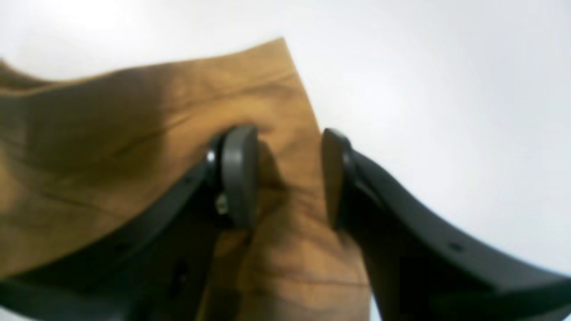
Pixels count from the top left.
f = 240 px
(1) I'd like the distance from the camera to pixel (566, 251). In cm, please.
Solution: Roughly 17.2 centimetres.
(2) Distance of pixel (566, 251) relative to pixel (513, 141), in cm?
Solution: Around 9.0 centimetres, point to point.
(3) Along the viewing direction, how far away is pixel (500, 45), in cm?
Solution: About 17.0 centimetres.
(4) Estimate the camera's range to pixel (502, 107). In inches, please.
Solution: Approximately 6.7 inches.
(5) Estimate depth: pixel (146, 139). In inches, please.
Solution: 4.9 inches or so.
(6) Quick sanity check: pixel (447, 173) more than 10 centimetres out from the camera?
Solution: yep
